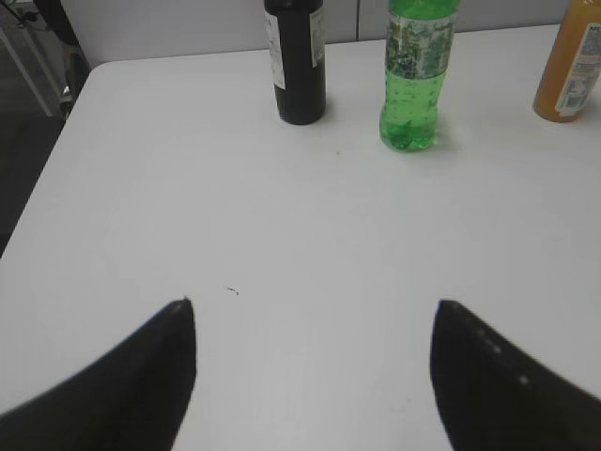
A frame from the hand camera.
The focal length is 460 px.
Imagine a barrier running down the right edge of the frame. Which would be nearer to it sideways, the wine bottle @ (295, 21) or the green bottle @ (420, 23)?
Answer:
The green bottle.
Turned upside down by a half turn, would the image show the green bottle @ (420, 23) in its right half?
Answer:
No.
